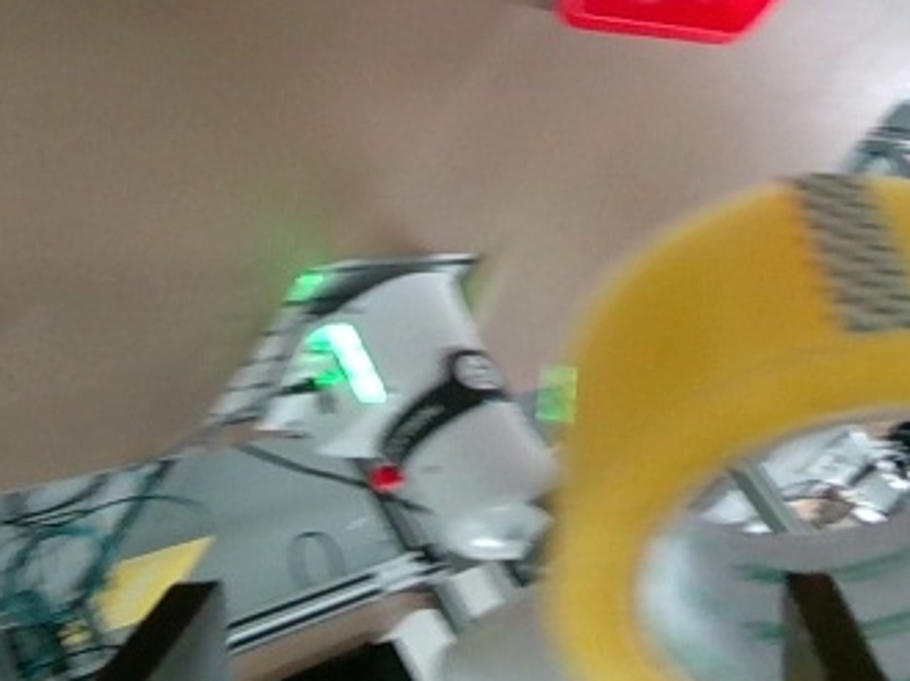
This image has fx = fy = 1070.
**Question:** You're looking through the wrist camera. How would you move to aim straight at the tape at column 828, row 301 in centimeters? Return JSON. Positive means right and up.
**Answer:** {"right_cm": 6.7, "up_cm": 3.4}

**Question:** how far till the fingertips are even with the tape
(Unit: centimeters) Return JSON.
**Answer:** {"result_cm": 8.0}

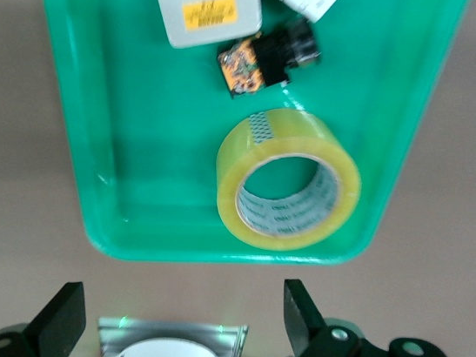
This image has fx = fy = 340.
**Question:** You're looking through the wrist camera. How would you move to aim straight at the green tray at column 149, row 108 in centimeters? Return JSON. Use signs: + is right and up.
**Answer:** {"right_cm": -3.7, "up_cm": 9.4}

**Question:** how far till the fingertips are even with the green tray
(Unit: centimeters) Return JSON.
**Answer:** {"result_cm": 11.6}

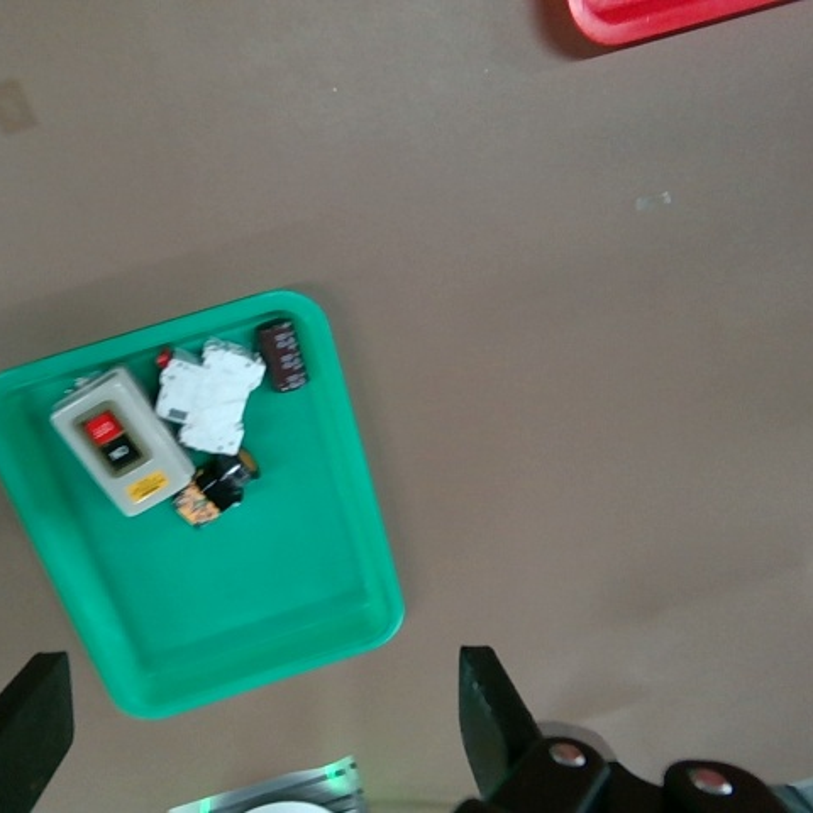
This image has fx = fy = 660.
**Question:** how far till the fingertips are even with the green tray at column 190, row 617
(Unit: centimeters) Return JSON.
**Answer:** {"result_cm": 40.3}

